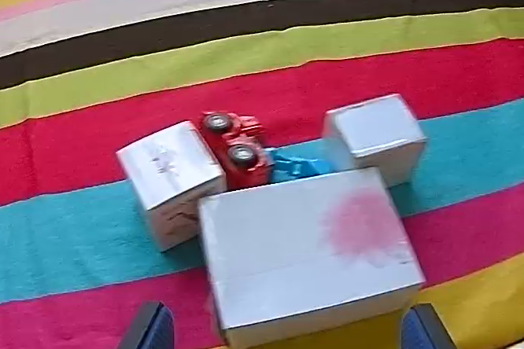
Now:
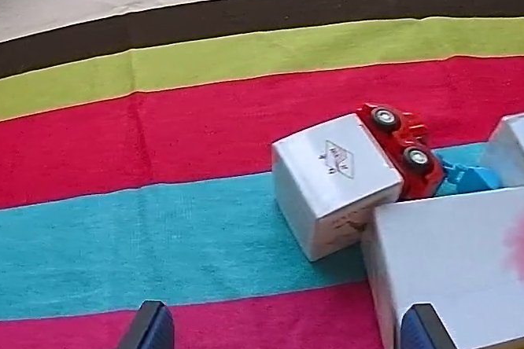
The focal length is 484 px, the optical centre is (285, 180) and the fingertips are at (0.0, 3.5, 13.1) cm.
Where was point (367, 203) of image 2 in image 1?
[192, 196]
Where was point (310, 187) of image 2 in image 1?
[144, 185]
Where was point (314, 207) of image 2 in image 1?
[146, 203]
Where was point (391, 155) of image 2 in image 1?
[217, 153]
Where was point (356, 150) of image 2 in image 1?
[184, 151]
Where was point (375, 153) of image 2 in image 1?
[202, 152]
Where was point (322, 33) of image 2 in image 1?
[190, 52]
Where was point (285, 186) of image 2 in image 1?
[131, 187]
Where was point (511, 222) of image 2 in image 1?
[328, 204]
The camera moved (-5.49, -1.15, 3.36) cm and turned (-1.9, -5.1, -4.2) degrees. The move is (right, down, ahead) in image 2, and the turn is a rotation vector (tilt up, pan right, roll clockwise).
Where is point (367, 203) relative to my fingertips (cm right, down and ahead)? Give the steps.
In image 1: (192, 196)
Lens distortion: small
With the camera's turn undone = (192, 196) rotated by (1.9, 5.1, 4.2) degrees = (236, 175)
Disparity in x = 236 - 367 = -131 px
Pixels from centre = 236 - 285 = -49 px
Depth = (focal length · move right - pixels from centre · move ahead) / disparity = (484 · (-5.49) - (-49) · 3.36) / (-131) = (-2657.16 - (-164.64)) / (-131) = -2492.52 / (-131) = 19.0 cm
Right of the camera = (x - centre x) · depth / focal length = (367 - 285) · 19.0 / 484 = 3.2 cm
Down from the camera = (y - centre y) · depth / focal length = (203 - 180) · 19.0 / 484 = 0.9 cm
Offset = (right, down, depth) - fingertips = (3.2, 0.9, 19.0) - (0.0, 3.5, 13.1) = (3.2, -2.6, 5.9) cm
Would the fingertips close on that exact spot? no
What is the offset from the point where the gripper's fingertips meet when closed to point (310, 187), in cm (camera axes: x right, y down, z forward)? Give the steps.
In image 1: (144, 185)
Lens distortion: small
With the camera's turn undone = (144, 185) rotated by (1.9, 5.1, 4.2) degrees = (190, 160)
Disparity in x = 190 - 310 = -120 px
Pixels from centre = 190 - 285 = -95 px
Depth = (focal length · move right - pixels from centre · move ahead) / disparity = (484 · (-5.49) - (-95) · 3.36) / (-120) = (-2657.16 - (-319.2)) / (-120) = -2337.96 / (-120) = 19.5 cm
Right of the camera = (x - centre x) · depth / focal length = (310 - 285) · 19.5 / 484 = 1.0 cm
Down from the camera = (y - centre y) · depth / focal length = (187 - 180) · 19.5 / 484 = 0.3 cm
Offset = (right, down, depth) - fingertips = (1.0, 0.3, 19.5) - (0.0, 3.5, 13.1) = (1.0, -3.2, 6.4) cm
Would the fingertips close on that exact spot? no
